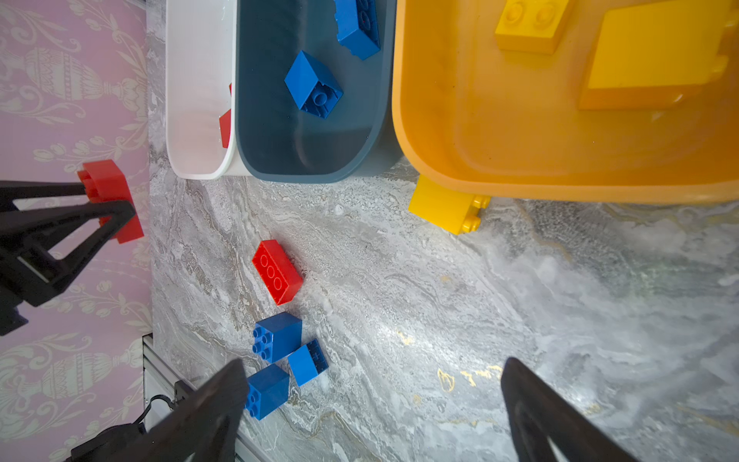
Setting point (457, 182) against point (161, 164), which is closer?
point (457, 182)

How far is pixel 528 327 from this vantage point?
0.559 feet

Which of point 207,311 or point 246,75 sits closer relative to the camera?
point 246,75

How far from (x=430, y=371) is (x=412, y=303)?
52mm

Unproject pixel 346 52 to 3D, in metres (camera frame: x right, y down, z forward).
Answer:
(-0.024, -0.151, 0.243)

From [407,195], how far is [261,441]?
0.372m

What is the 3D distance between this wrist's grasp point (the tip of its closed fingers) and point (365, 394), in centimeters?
18.4

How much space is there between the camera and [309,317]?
0.949ft

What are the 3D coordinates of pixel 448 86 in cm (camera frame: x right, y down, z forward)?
(5.4, -9.1, 18.3)

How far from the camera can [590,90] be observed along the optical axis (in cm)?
12.4

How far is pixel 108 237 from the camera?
22.1cm

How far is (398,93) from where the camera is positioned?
0.143 m

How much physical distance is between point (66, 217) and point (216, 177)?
10.7cm

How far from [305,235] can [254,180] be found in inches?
4.53

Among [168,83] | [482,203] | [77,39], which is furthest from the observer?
[77,39]

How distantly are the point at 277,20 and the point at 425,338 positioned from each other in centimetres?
31.0

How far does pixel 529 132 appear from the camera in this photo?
0.163 m

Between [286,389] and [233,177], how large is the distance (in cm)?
27.1

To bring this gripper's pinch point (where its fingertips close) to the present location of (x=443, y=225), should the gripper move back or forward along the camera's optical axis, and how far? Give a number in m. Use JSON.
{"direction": "forward", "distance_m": 0.074}

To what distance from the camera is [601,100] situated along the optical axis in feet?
0.434

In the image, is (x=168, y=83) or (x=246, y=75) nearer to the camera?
(x=246, y=75)

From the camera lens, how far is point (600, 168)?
0.145 m

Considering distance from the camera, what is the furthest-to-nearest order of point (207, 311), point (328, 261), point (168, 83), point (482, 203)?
point (207, 311)
point (168, 83)
point (328, 261)
point (482, 203)

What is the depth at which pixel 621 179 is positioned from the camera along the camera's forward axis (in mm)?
139

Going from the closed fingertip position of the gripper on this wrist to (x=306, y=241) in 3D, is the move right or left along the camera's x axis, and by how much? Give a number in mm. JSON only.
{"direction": "left", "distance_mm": 72}

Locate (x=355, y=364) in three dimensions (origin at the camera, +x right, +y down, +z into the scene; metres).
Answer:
(-0.017, 0.128, 0.255)

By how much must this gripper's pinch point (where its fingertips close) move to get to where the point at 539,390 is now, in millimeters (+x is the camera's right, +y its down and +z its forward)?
(49, -6, -20)
